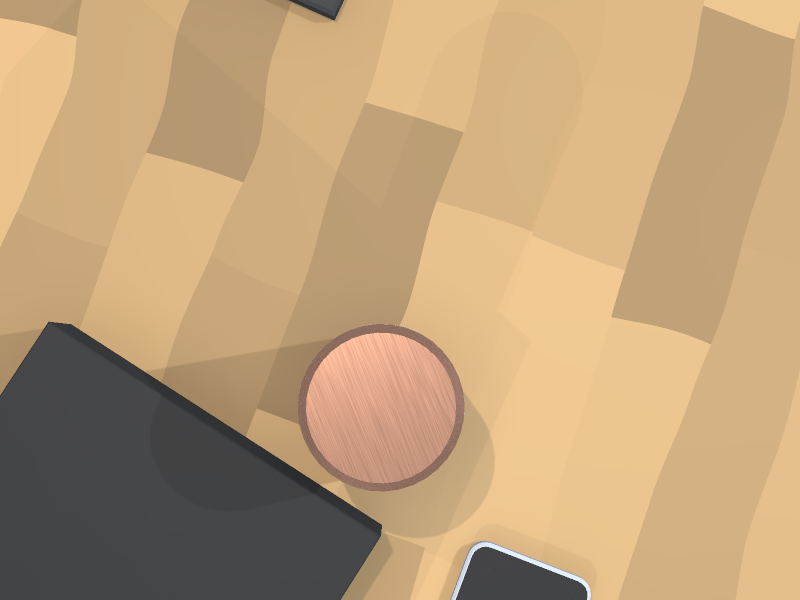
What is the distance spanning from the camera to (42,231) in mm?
595

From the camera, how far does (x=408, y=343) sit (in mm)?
481

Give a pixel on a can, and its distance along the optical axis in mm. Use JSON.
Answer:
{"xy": [381, 407], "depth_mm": 480}

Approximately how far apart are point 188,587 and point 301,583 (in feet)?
0.185

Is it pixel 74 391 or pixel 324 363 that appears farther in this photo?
pixel 74 391

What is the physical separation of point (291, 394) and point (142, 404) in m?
0.082

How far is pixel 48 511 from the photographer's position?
54.6 cm

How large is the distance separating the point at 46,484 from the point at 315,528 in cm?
13.7

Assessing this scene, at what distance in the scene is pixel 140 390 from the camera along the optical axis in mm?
550

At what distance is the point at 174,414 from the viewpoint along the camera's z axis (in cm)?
54.9

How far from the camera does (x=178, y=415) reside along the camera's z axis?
549 mm

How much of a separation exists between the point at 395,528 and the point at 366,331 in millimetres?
150

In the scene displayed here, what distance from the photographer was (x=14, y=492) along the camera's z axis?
0.547m

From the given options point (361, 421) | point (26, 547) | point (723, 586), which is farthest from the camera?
point (723, 586)

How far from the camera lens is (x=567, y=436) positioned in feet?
1.930

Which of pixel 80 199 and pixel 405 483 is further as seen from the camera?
pixel 80 199

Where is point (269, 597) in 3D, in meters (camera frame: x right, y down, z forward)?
(-0.065, 0.148, 0.544)

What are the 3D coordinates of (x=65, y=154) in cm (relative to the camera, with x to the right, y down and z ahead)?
(-18.3, -8.0, 59.7)
